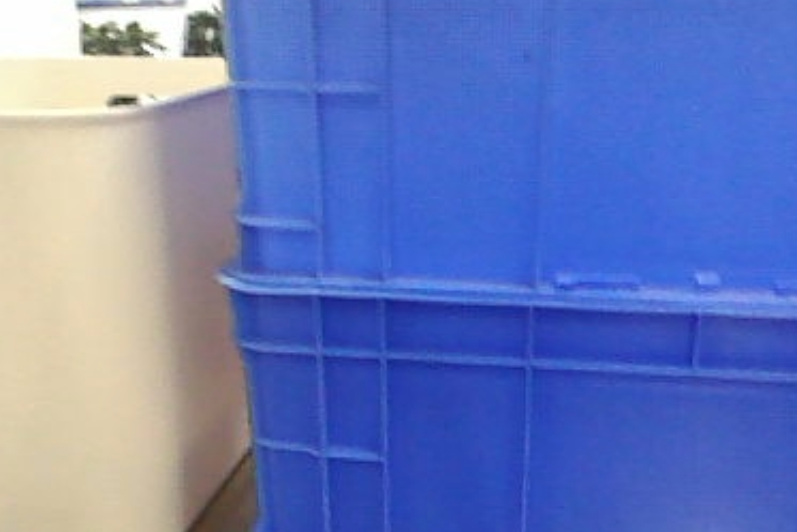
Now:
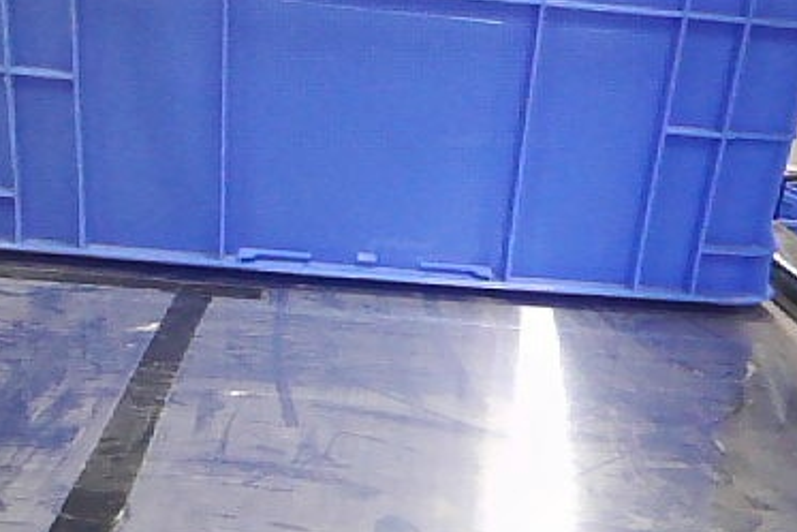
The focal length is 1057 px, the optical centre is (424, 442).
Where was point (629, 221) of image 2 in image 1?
out of view
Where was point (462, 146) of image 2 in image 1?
[775, 515]
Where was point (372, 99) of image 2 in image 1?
[677, 472]
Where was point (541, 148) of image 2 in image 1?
out of view
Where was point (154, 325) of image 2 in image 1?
out of view
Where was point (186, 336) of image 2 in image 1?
out of view
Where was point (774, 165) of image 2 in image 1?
out of view
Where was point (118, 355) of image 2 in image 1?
out of view
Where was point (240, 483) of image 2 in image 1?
out of view
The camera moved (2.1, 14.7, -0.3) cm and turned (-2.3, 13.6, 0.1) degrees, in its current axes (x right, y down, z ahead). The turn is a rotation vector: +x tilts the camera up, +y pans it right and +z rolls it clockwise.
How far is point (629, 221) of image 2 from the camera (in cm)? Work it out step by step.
Same point in image 1: out of view, so can't triangulate
Estimated depth: about 49.4 cm
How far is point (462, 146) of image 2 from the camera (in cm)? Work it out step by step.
Same point in image 1: (775, 515)
Lens distortion: small
With the camera's turn undone = (775, 515) rotated by (2.3, -13.6, -0.1) degrees = (512, 469)
Shift in y = 469 - 146 = 323 px
Pixels from centre = 469 - 442 = 27 px
Depth = (focal length * move down - pixels from centre * move ahead) / shift = (1057 * 14.7 - 27 * (-0.3)) / 323 = (15537.9 - (-8.1)) / 323 = 15546 / 323 = 48.1 cm
